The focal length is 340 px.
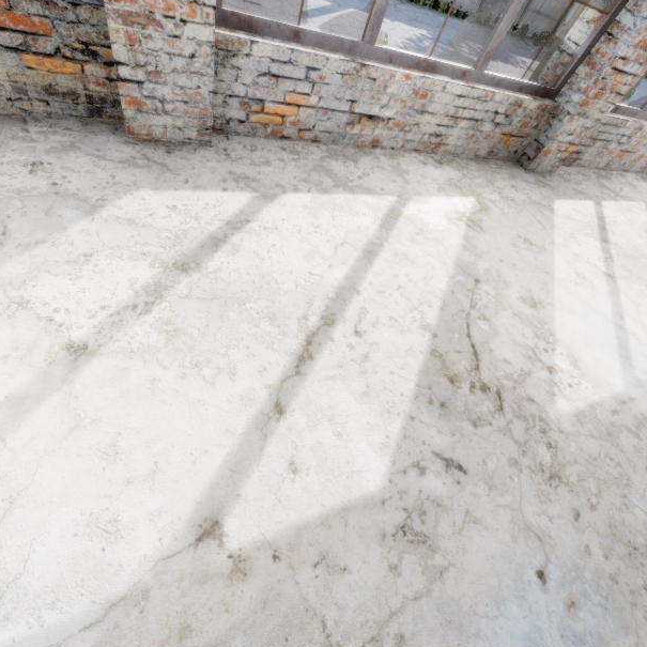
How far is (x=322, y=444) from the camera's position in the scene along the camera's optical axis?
5.47 feet

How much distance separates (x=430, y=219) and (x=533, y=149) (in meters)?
2.38

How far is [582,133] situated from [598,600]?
15.8ft

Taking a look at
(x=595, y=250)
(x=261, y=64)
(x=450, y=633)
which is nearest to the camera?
(x=450, y=633)

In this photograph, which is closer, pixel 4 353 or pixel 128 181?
pixel 4 353

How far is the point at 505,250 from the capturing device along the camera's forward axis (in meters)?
3.18

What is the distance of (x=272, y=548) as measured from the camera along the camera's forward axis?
4.49ft

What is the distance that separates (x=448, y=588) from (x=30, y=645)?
1.51 m

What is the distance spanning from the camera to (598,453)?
2.13 m

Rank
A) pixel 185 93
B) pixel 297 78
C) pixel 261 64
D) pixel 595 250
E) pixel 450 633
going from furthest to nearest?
pixel 595 250 → pixel 297 78 → pixel 261 64 → pixel 185 93 → pixel 450 633

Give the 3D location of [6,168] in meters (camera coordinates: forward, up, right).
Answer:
(2.06, 0.94, -1.91)

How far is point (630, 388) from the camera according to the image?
2.58 m

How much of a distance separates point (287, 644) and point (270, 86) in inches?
135

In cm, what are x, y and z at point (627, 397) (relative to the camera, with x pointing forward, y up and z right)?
(251, -54, 222)

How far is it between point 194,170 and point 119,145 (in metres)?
0.53

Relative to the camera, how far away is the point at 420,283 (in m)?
2.56

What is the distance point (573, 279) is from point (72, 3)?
4278mm

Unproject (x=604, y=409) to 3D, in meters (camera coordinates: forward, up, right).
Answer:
(2.37, -0.59, 1.95)

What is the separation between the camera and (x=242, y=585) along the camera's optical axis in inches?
50.3

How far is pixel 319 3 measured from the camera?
10577mm

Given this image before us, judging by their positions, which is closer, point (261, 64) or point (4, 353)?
point (4, 353)

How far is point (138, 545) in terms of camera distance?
1.25 meters

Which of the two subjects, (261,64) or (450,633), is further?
(261,64)
